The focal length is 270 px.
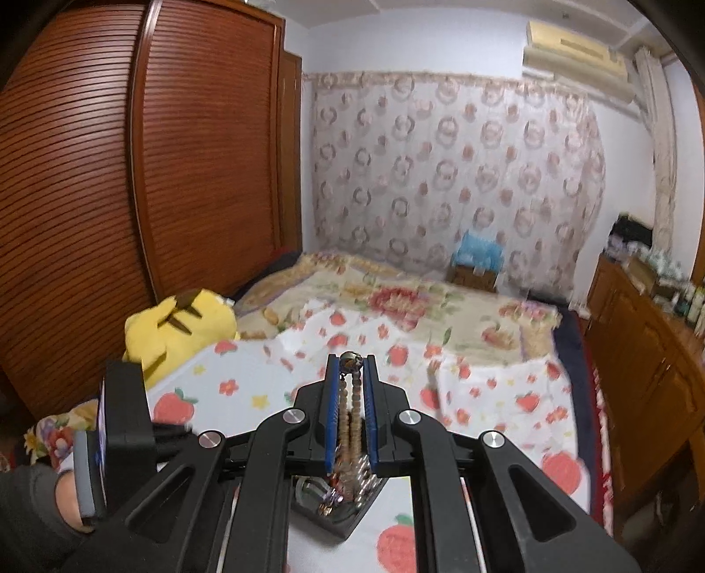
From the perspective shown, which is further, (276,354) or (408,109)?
(408,109)

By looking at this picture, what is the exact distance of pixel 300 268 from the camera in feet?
4.40

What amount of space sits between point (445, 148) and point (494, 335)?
1.38 meters

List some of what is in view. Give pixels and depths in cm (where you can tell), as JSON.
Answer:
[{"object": "box", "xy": [334, 516], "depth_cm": 22.0}, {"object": "wooden wardrobe", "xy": [131, 176]}, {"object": "long beige bead necklace", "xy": [351, 423]}]

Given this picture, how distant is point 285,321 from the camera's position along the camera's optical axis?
100.5 centimetres

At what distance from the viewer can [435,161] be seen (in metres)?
1.72

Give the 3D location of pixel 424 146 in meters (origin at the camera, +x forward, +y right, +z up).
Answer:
(1.693, 0.529, 1.093)

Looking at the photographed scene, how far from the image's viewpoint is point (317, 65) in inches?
65.34

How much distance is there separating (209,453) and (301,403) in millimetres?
38

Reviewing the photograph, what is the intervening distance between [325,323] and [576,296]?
1929 mm

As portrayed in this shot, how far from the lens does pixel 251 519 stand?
4.1 cm

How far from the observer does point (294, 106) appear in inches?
69.34

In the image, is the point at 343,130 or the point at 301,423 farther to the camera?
the point at 343,130

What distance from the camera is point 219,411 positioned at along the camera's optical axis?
0.35m

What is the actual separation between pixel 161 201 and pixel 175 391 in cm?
69.3

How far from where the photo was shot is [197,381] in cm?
39.7

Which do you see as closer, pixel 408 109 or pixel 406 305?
pixel 406 305

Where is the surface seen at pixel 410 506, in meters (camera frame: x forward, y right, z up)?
(0.234, 0.067, -0.235)
